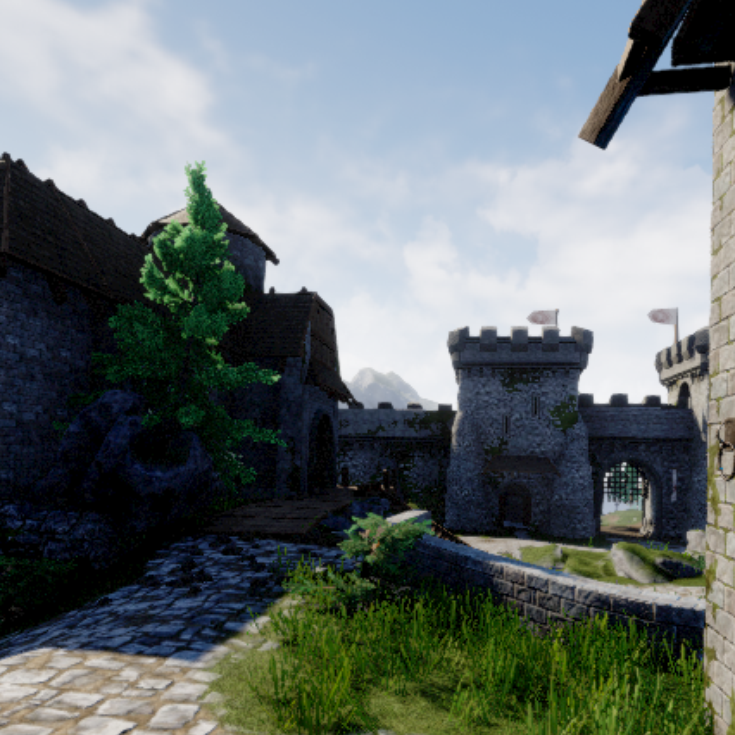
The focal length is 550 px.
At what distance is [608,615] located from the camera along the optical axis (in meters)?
5.42

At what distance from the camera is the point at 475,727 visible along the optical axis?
12.4 ft

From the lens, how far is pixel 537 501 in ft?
147

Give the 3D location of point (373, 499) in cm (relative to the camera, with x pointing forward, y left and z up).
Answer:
(2113, -25, -528)

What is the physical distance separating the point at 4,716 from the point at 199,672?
1.46 m

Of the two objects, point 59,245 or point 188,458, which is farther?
point 59,245

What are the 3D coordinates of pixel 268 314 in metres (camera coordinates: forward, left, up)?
(25.10, 4.36, 2.13)

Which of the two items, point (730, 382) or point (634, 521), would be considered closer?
point (730, 382)

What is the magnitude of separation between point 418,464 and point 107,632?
149 ft

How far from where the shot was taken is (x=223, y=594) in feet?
24.2

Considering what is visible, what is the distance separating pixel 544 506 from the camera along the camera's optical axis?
1757 inches

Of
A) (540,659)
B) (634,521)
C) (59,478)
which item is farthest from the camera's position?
(634,521)

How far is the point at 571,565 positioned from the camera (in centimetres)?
1903

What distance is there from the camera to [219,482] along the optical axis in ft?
71.2

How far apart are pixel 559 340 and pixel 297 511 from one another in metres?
34.9

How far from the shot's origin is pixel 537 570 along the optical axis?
6.50 m

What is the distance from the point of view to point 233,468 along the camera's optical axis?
14.1 m

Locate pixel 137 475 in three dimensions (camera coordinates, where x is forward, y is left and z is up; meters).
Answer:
(11.17, 4.68, -2.26)

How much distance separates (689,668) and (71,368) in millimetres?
14644

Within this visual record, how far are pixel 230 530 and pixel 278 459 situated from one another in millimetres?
10435

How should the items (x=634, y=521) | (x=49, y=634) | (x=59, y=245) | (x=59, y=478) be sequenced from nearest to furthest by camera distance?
(x=49, y=634)
(x=59, y=478)
(x=59, y=245)
(x=634, y=521)

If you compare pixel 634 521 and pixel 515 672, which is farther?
pixel 634 521

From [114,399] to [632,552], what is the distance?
1632 cm
